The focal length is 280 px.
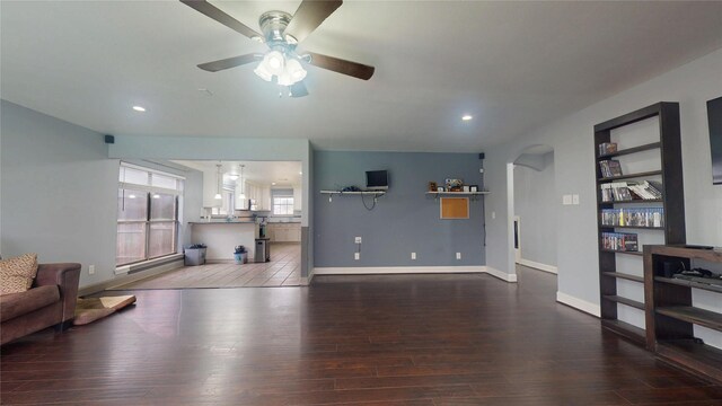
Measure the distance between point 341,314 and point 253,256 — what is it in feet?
15.2

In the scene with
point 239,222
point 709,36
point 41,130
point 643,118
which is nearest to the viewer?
point 709,36

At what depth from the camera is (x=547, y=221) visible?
19.4ft

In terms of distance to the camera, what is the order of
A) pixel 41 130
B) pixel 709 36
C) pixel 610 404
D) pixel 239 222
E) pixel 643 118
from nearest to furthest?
pixel 610 404, pixel 709 36, pixel 643 118, pixel 41 130, pixel 239 222

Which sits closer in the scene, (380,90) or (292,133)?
(380,90)

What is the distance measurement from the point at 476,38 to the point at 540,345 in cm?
270

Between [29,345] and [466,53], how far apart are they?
4.69m

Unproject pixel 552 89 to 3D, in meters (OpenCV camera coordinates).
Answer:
(2.02, -1.20, 2.96)

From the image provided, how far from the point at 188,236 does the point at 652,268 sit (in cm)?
821

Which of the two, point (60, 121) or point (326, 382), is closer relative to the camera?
point (326, 382)

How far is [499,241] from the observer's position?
5.36 meters

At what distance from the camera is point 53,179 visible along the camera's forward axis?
3.77 m

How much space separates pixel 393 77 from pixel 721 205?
9.43 ft

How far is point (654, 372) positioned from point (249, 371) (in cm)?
308

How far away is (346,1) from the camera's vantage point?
1.74 metres

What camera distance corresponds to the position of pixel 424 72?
2.62 m

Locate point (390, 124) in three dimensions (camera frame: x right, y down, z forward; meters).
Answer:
(0.44, -1.15, 4.12)

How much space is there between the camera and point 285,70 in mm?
1921

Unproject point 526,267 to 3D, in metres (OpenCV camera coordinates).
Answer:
(3.70, 1.45, 6.27)

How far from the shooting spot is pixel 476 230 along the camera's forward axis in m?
5.86

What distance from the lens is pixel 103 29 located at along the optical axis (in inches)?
78.7

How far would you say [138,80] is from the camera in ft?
9.06

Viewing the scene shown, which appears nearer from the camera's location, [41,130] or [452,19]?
[452,19]
